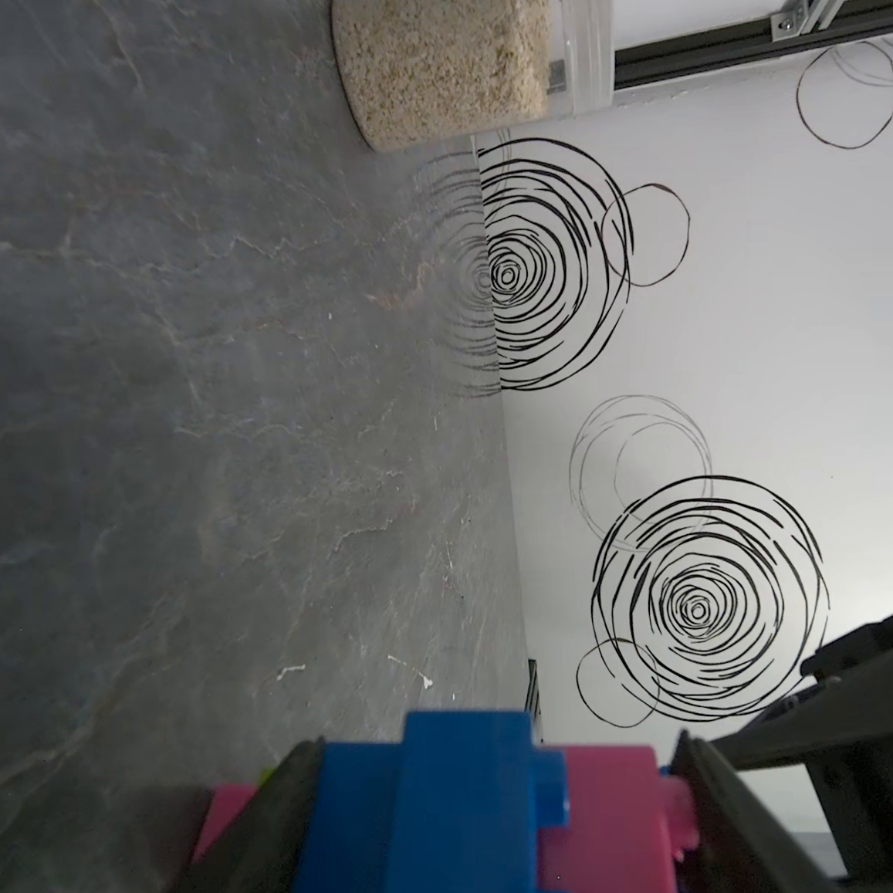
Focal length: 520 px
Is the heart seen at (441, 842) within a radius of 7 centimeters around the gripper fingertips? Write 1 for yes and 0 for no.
1
